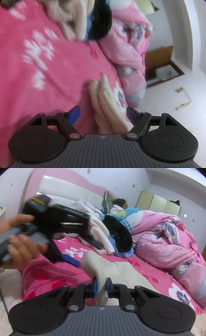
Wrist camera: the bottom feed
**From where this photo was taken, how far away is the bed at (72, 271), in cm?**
I'd say 27.1 cm.

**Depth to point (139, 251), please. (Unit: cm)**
It's roughly 68.6 cm from the lens.

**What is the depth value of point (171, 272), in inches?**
23.1 in from the camera.

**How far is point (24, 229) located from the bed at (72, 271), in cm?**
Somewhere around 18.3 cm.

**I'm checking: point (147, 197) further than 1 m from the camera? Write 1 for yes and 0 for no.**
1

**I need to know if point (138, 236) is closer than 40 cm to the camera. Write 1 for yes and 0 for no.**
0

